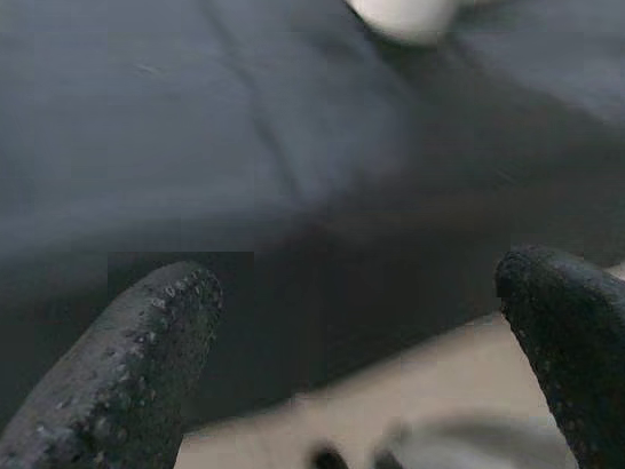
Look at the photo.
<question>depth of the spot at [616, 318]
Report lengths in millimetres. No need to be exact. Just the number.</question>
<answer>67</answer>
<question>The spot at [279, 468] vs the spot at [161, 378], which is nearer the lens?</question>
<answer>spot at [161, 378]</answer>
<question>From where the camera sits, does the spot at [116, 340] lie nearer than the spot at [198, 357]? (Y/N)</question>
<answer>Y.</answer>
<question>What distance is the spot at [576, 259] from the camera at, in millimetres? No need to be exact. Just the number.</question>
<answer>82</answer>
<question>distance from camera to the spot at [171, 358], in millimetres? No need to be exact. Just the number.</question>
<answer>75</answer>
